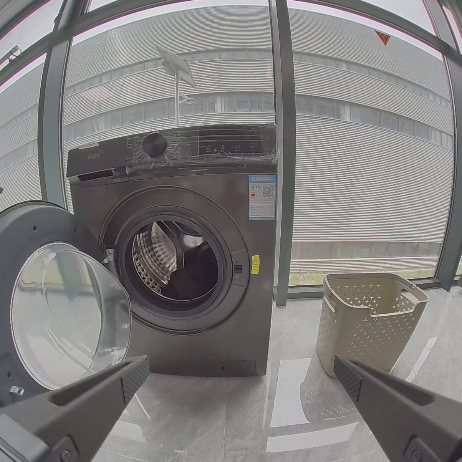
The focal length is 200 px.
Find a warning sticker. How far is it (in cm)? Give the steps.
Location: (262, 185)
Edge pixels: (262, 174), (262, 219)
Apparent span = 219 - 174 = 45 px
Actual span: about 11.0 cm
Distance = focal length * actual span / apparent span = 200 * 11.0 / 45 = 48.9 cm
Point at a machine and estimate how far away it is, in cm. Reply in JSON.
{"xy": [178, 207], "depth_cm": 49.1}
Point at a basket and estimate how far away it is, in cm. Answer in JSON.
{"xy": [383, 320], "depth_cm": 55.6}
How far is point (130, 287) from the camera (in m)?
0.573
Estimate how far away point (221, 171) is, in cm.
45.3
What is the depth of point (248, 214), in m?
0.492
